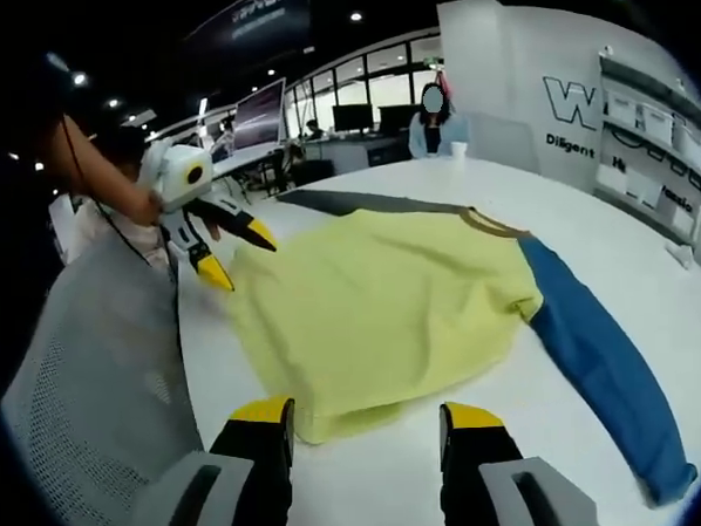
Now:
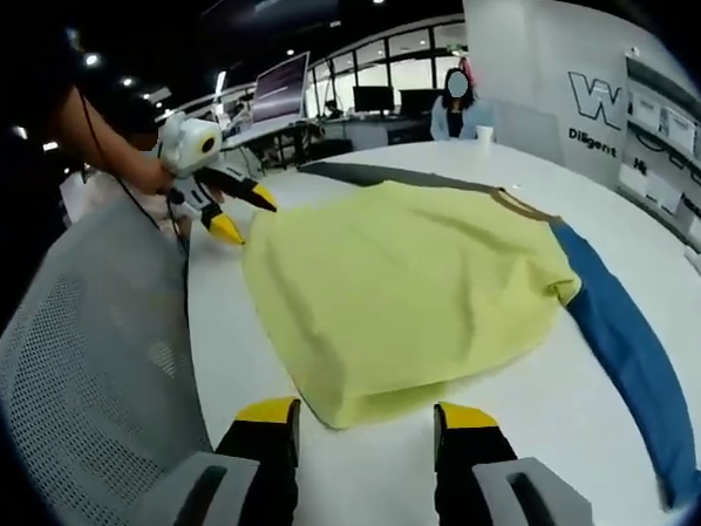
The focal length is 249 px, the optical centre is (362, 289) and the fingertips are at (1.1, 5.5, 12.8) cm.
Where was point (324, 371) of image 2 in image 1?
[299, 395]
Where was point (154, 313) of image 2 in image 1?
[148, 346]
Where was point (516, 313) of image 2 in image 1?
[475, 333]
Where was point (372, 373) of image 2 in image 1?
[340, 396]
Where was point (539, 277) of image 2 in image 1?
[499, 297]
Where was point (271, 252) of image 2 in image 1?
[252, 286]
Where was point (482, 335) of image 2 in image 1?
[438, 358]
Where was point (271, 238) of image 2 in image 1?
[252, 273]
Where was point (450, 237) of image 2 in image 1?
[415, 264]
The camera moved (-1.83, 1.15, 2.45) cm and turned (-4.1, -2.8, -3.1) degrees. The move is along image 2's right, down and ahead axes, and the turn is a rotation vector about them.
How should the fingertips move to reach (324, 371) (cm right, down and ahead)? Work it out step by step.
Same point in image 1: (299, 395)
Lens distortion: too large to triangulate
Estimated depth ≈ 15.0 cm
Right of the camera ≈ -2.4 cm
Down from the camera ≈ 5.3 cm
From the fingertips = (right, down, depth) - fingertips = (-2.4, 5.3, 15.0) - (1.1, 5.5, 12.8) = (-3.5, -0.2, 2.2) cm
Between the fingers? no
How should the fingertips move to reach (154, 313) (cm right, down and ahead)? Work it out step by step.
Same point in image 1: (148, 346)
Lens distortion: too large to triangulate
Estimated depth ≈ 17.8 cm
Right of the camera ≈ -20.3 cm
Down from the camera ≈ 2.4 cm
From the fingertips = (right, down, depth) - fingertips = (-20.3, 2.4, 17.8) - (1.1, 5.5, 12.8) = (-21.4, -3.1, 5.0) cm
Between the fingers? no
